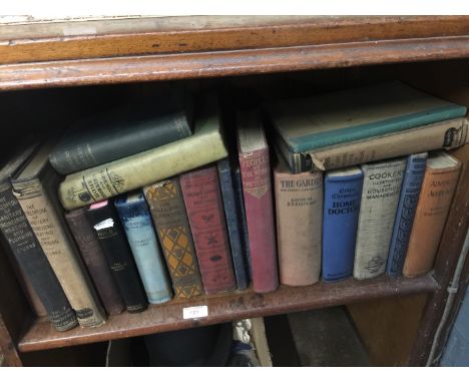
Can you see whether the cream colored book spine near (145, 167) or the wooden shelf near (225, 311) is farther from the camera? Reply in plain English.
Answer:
Measured from the camera, the farther of the cream colored book spine near (145, 167) and the wooden shelf near (225, 311) is the wooden shelf.
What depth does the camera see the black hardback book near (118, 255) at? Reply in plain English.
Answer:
The black hardback book near (118, 255) has a depth from the camera of 80.7 cm.
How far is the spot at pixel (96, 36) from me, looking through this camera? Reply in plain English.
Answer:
Looking through the camera, the spot at pixel (96, 36) is about 64.1 cm away.
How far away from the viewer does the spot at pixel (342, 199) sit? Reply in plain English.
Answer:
The spot at pixel (342, 199) appears at a camera distance of 80.7 cm.
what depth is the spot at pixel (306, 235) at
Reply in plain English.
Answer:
Along the camera's viewing axis, the spot at pixel (306, 235) is 83.3 cm out.
